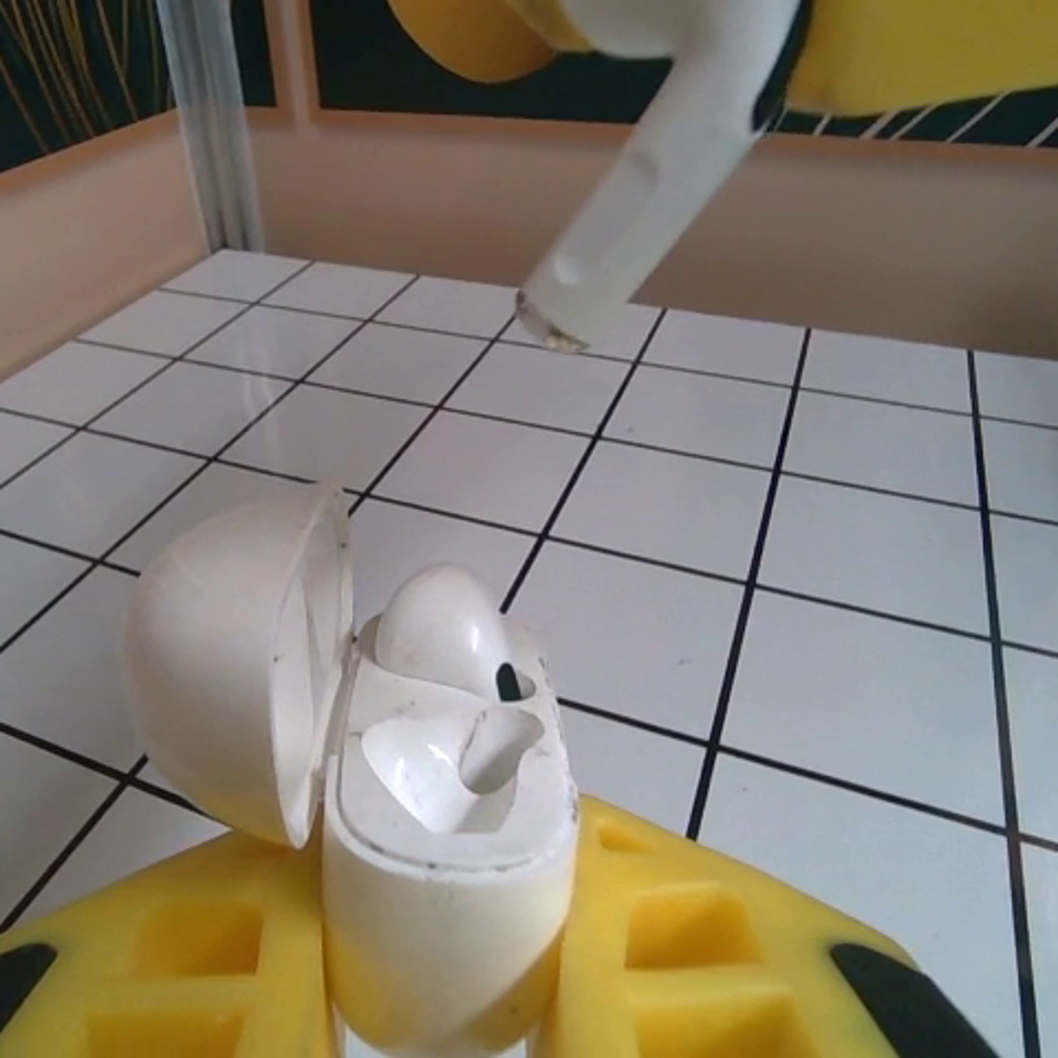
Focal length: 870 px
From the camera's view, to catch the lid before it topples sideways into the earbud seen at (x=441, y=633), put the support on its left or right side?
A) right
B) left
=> A
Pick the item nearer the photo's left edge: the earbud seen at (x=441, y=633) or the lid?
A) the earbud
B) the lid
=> B
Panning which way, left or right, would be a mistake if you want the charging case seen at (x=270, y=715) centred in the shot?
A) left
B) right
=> B
